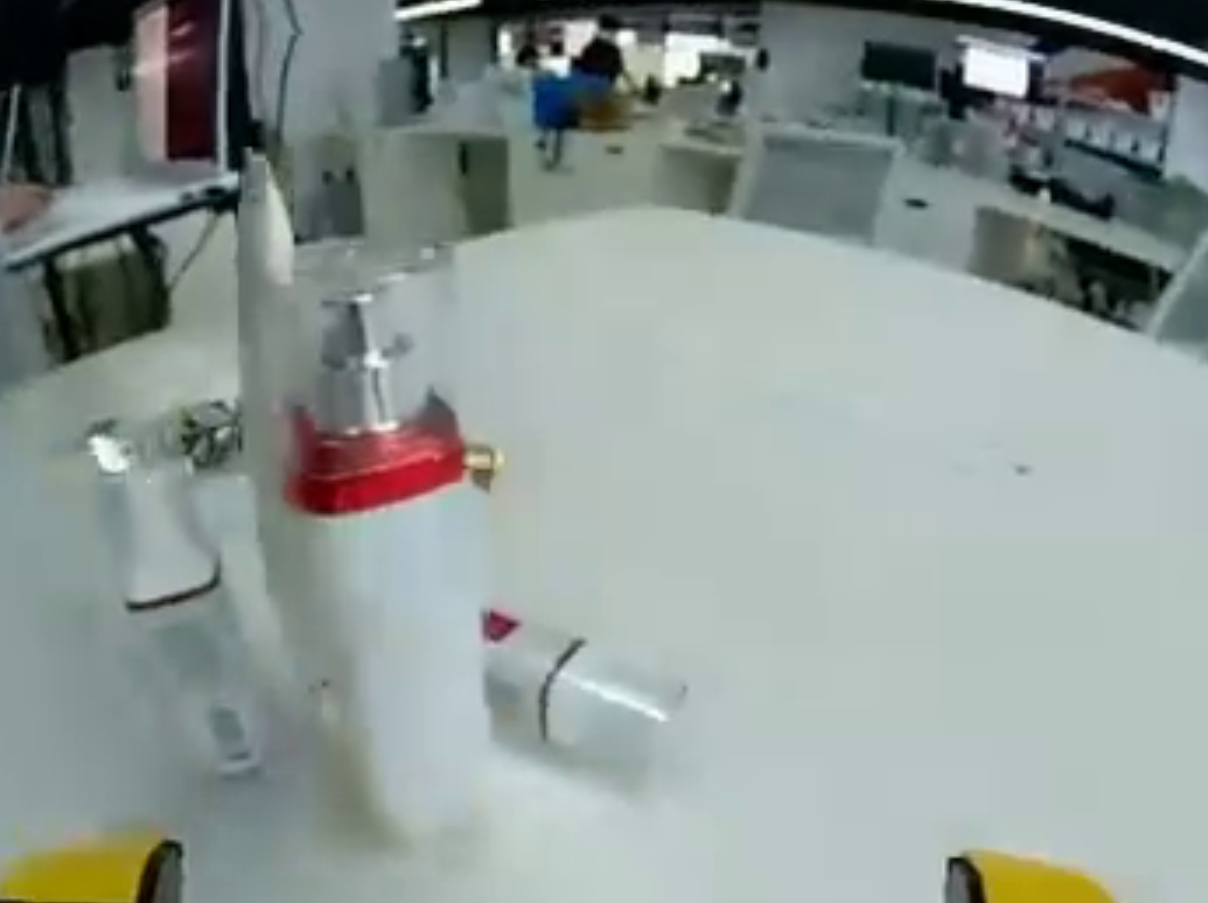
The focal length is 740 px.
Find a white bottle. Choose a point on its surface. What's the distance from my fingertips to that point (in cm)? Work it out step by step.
Where the fingertips would meet: pixel (595, 819), depth ≈ 12.8 cm
White bottle: pixel (386, 502), depth ≈ 14.5 cm
Ahead = object depth − fingertip depth = 14.5 − 12.8 = 1.7 cm
Right of the fingertips ≈ -4.0 cm
Down from the fingertips ≈ -5.8 cm
Straight-line distance = √(ahead² + right² + down²) = √(1.7² + (-4.0)² + (-5.8)²) = 7.2 cm
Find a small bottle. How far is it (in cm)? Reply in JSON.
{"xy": [176, 586], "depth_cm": 17.9}
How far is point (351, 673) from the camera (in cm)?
16.9
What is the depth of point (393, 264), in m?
0.139
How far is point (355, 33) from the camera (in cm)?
394.6
